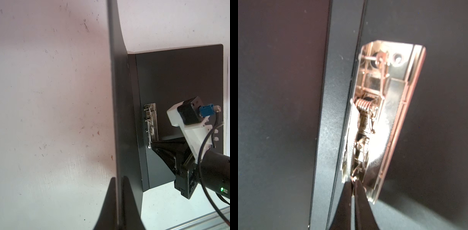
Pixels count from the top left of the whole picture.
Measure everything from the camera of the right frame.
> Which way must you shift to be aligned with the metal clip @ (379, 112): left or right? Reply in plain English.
From the hand's current position, the metal clip @ (379, 112) is to the right.
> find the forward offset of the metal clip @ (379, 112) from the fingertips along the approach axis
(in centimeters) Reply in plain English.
Along the gripper's pointing direction, the metal clip @ (379, 112) lies ahead of the fingertips by 0.8 centimeters.
